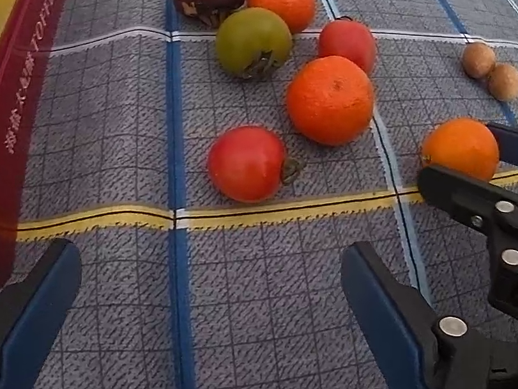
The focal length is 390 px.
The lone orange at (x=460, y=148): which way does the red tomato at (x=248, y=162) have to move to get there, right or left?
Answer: right
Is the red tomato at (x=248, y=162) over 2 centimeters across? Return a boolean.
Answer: true
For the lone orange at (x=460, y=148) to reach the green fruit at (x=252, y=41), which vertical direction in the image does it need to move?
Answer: up
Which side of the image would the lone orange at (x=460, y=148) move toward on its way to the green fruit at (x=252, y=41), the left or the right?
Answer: left
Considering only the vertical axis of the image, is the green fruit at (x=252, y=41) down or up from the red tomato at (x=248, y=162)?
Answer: up
